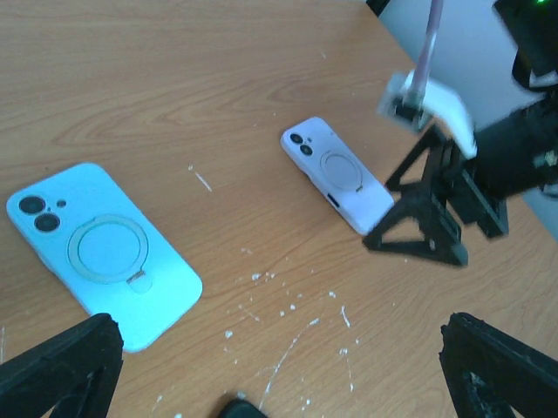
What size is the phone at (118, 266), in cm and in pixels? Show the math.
Physical span ≈ 15.1 cm
Edges: (42, 181), (170, 325)
Apparent span = √((170 - 42)² + (325 - 181)²) = 193 px
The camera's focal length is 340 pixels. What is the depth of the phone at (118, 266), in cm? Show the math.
Depth = focal length × physical span / apparent span = 340 × 15.1 / 193 = 26.6 cm
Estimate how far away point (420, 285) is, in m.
0.384
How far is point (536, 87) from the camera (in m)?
0.226
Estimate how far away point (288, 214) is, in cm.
35.7
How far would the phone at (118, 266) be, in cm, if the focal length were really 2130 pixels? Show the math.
Depth = focal length × physical span / apparent span = 2130 × 15.1 / 193 = 166.6 cm
